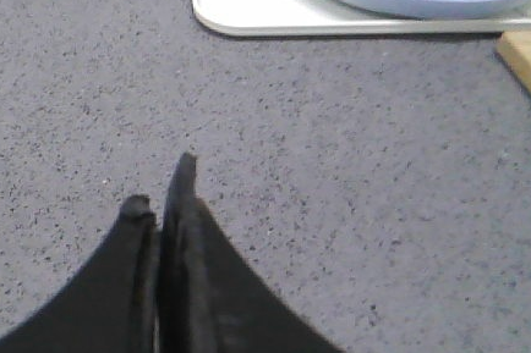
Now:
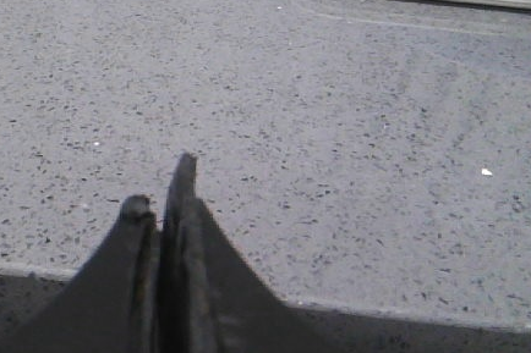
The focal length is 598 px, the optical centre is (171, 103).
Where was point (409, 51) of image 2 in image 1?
[296, 120]
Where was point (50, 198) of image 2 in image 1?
out of view
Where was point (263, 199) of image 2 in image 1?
hidden
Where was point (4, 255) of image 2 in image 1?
out of view
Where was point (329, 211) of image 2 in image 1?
out of view
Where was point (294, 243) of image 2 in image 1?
out of view
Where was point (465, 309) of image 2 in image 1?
out of view
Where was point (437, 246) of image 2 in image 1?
out of view
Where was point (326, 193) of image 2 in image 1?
hidden
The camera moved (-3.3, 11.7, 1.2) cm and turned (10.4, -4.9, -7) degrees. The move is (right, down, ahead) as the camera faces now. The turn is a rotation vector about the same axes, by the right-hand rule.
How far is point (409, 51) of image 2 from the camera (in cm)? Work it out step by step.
Same point in image 1: (296, 120)
Lens distortion: small
Corrected for the turn = (296, 120) rotated by (-10.4, 4.9, 7) degrees = (344, 251)
Shift in y = 251 - 51 = 200 px
Pixels from centre = 251 - 103 = 148 px
Depth = (focal length * move down - pixels from centre * move ahead) / shift = (598 * 11.7 - 148 * 1.2) / 200 = (6996.6 - 177.6) / 200 = 6819 / 200 = 34.1 cm
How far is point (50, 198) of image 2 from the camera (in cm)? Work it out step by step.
Same point in image 1: out of view, so can't triangulate
Depth by eye ≈ 21.3 cm
